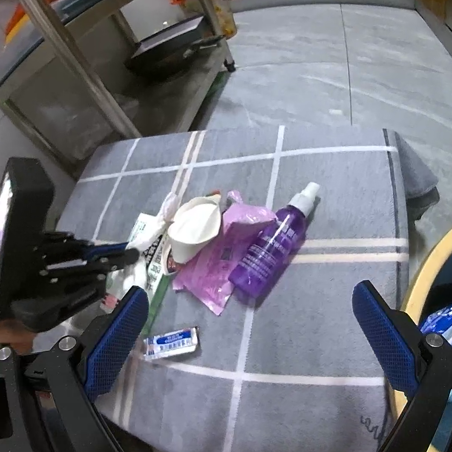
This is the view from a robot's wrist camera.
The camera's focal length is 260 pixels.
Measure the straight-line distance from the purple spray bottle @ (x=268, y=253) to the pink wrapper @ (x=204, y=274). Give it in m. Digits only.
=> 0.06
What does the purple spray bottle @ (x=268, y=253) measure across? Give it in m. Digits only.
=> 0.03
